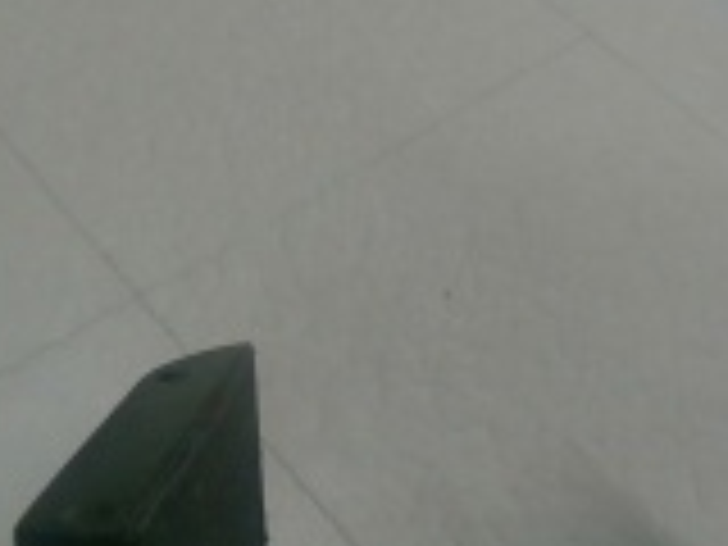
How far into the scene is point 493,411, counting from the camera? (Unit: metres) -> Around 0.131 metres.
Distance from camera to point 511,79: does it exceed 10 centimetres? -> yes
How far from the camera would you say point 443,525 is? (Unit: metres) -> Approximately 0.121 metres.
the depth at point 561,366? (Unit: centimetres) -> Roughly 13.5 centimetres from the viewpoint.
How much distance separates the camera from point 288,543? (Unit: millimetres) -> 120 millimetres or so.
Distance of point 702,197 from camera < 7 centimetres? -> no
